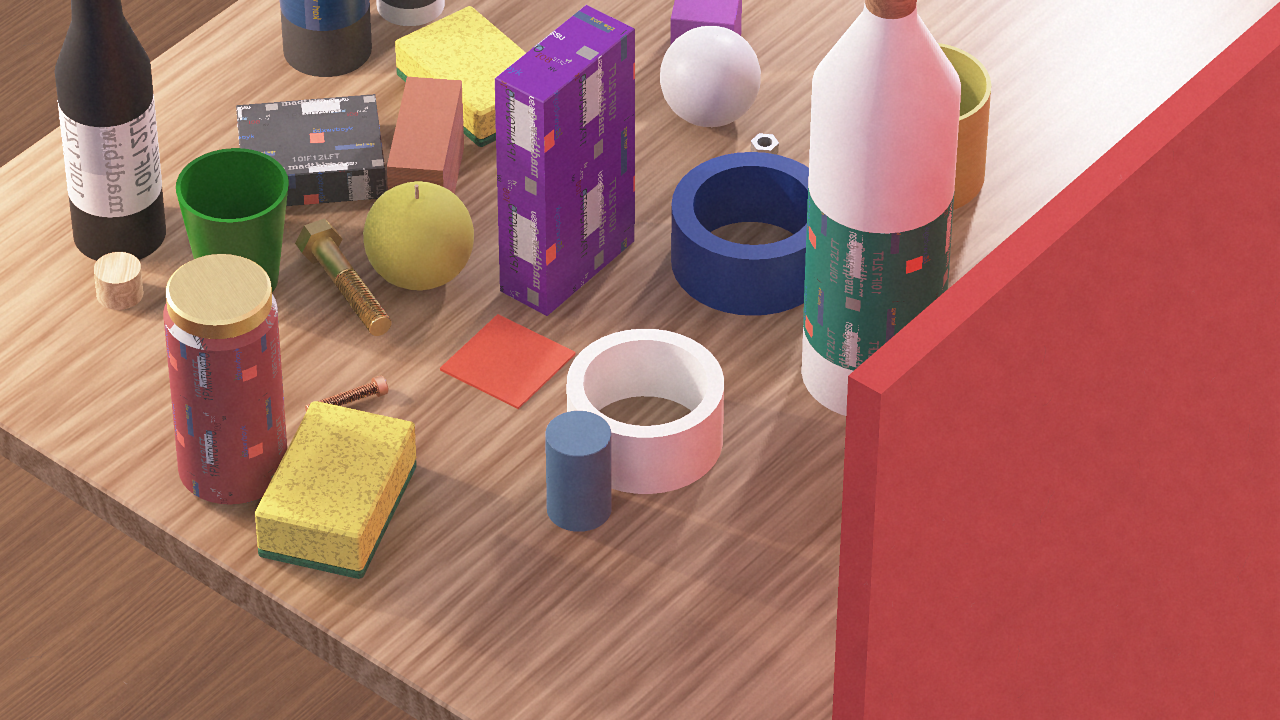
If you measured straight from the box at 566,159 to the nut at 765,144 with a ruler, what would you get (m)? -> 0.23
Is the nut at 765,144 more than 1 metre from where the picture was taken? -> yes
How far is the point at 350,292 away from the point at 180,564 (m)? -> 0.23
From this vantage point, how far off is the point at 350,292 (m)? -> 2.86
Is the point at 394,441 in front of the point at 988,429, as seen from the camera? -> no
